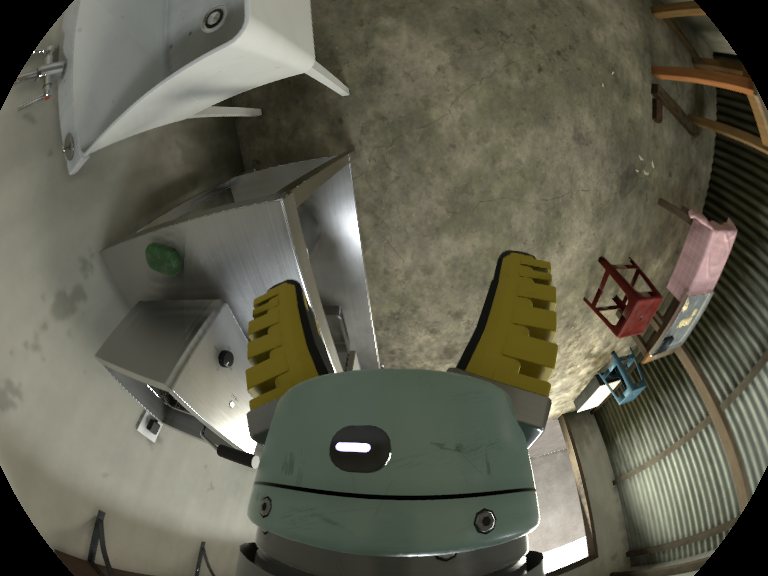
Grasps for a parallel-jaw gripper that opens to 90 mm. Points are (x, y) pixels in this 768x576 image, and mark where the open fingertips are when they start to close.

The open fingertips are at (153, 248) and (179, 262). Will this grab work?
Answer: No

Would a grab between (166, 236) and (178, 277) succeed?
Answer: Yes

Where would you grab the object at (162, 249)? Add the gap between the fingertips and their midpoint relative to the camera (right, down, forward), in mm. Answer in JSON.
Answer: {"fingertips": [[152, 237], [184, 265]], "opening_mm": 90, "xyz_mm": [-385, -65, 336]}

